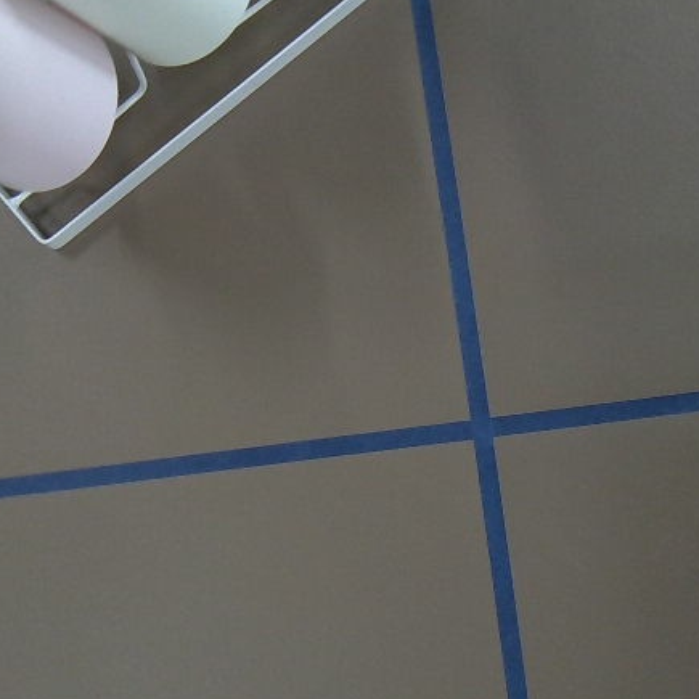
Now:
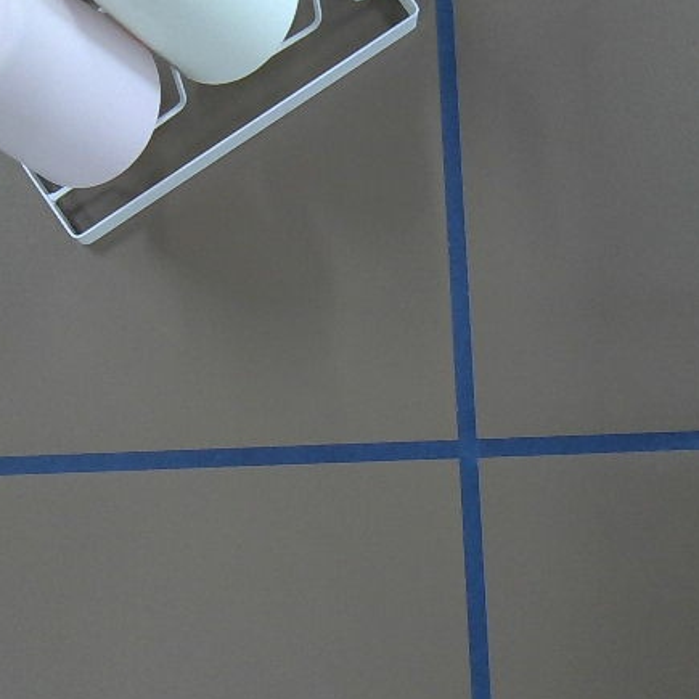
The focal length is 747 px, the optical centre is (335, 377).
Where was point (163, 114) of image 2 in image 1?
[123, 103]
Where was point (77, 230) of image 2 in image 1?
[45, 235]
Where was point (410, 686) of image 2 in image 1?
[442, 681]
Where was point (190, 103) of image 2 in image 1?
[151, 88]
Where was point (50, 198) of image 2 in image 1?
[12, 204]
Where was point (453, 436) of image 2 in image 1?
[465, 416]
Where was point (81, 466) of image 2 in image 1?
[76, 485]
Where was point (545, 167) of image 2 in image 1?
[538, 122]
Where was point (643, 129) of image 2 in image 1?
[639, 70]
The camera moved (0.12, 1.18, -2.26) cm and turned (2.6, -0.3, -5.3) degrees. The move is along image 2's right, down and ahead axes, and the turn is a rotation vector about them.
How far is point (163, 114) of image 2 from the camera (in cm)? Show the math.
In image 1: (123, 103)
Lens distortion: small
Without the rotation = (123, 103) rotated by (-2.6, 0.3, 5.3) degrees = (155, 123)
Disparity in y = 123 − 114 = 9 px, too small to triangulate
Depth ≈ 41.0 cm
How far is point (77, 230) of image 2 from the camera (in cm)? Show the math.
In image 1: (45, 235)
Lens distortion: small
Without the rotation = (45, 235) rotated by (-2.6, 0.3, 5.3) degrees = (65, 244)
Disparity in y = 244 − 230 = 14 px
Pixels from centre = 244 − 377 = -133 px
Depth = (focal length × move down − pixels from centre × move ahead) / disparity = (747 × 1.18 − (-133) × (-2.26)) / 14 = (881.46 − 300.58) / 14 = 580.88 / 14 = 41.5 cm
